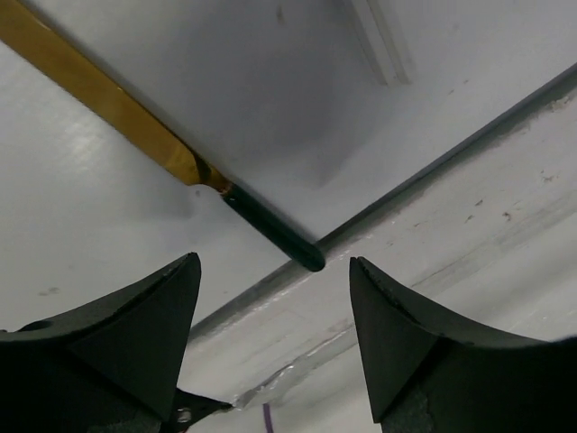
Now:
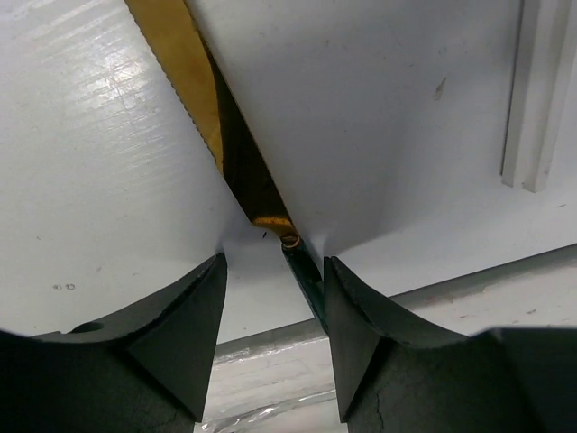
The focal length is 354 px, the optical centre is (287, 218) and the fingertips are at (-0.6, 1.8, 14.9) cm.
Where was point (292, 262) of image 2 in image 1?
[236, 208]
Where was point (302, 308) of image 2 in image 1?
[274, 253]
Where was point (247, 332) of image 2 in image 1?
[230, 295]
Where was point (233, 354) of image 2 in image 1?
[226, 320]
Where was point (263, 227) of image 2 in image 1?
[196, 184]
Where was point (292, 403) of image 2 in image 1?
[307, 359]
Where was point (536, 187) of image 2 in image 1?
[409, 77]
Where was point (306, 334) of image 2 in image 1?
[285, 281]
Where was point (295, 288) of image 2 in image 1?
[257, 235]
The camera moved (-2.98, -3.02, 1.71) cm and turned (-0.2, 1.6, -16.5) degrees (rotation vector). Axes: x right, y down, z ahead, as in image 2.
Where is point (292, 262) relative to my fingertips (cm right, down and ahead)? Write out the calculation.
Same point in image 1: (236, 208)
Lens distortion: small
With the camera's turn undone = (236, 208) rotated by (0.2, -1.6, 16.5) degrees = (231, 191)
Parallax in y = 191 - 262 = -71 px
Pixels from centre = 191 - 218 = -27 px
Depth = (focal length · move down - pixels from centre · move ahead) / parallax = (354 · (-3.02) - (-27) · 1.71) / (-71) = (-1069.08 - (-46.17)) / (-71) = -1022.91 / (-71) = 14.4 cm
Right of the camera = (x - centre x) · depth / focal length = (292 - 287) · 14.4 / 354 = 0.2 cm
Down from the camera = (y - centre y) · depth / focal length = (262 - 218) · 14.4 / 354 = 1.8 cm
From the fingertips = (right, down, depth) - fingertips = (0.2, 1.8, 14.4) - (-0.6, 1.8, 14.9) = (0.8, 0.0, -0.5) cm
Between the fingers? yes
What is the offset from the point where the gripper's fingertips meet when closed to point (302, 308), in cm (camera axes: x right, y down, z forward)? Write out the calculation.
Same point in image 1: (274, 253)
Lens distortion: small
With the camera's turn undone = (274, 253) rotated by (0.2, -1.6, 16.5) degrees = (255, 245)
Parallax in y = 245 - 308 = -63 px
Pixels from centre = 245 - 218 = 27 px
Depth = (focal length · move down - pixels from centre · move ahead) / parallax = (354 · (-3.02) - 27 · 1.71) / (-63) = (-1069.08 - 46.17) / (-63) = -1115.25 / (-63) = 17.7 cm
Right of the camera = (x - centre x) · depth / focal length = (302 - 287) · 17.7 / 354 = 0.8 cm
Down from the camera = (y - centre y) · depth / focal length = (308 - 218) · 17.7 / 354 = 4.5 cm
From the fingertips = (right, down, depth) - fingertips = (0.8, 4.5, 17.7) - (-0.6, 1.8, 14.9) = (1.4, 2.7, 2.8) cm
Between the fingers? no
